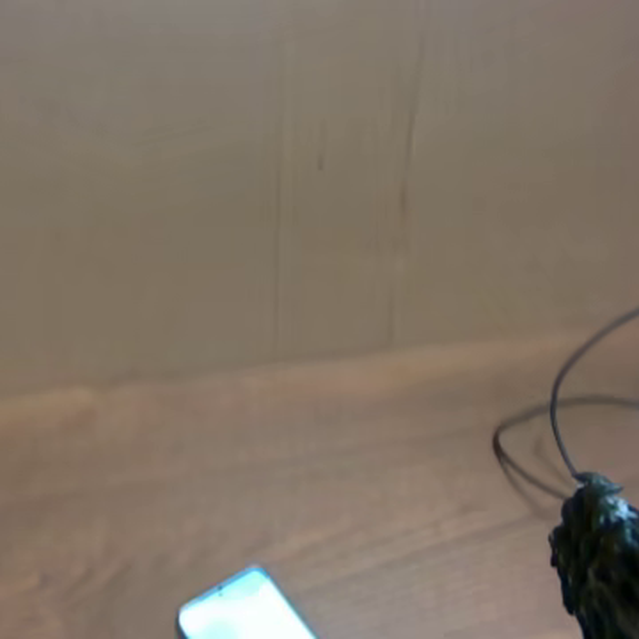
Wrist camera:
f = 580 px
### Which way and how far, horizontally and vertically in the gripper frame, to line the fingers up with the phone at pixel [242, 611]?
0.3 centimeters left, 29.4 centimeters down

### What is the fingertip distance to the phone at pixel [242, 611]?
roughly 36.0 centimeters

